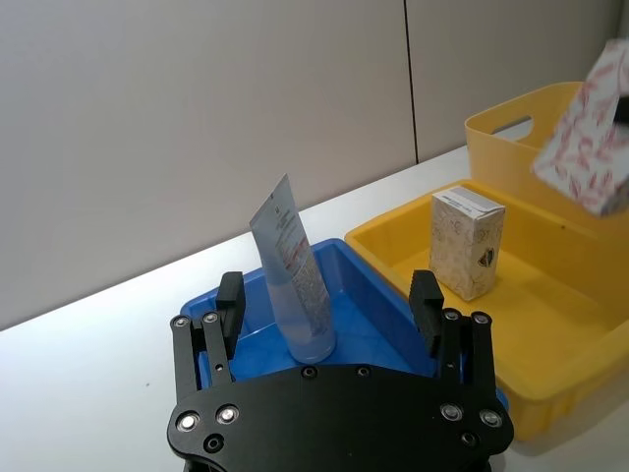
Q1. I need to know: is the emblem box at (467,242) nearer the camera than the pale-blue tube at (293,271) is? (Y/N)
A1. N

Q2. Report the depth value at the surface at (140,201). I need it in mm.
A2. Around 470 mm.

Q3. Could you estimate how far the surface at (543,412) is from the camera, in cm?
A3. Approximately 24.4 cm.

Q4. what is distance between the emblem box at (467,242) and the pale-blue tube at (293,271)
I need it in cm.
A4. It comes to 17.1 cm.

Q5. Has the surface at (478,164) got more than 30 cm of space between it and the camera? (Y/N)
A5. Y

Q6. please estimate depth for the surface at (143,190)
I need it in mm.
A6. Around 466 mm.

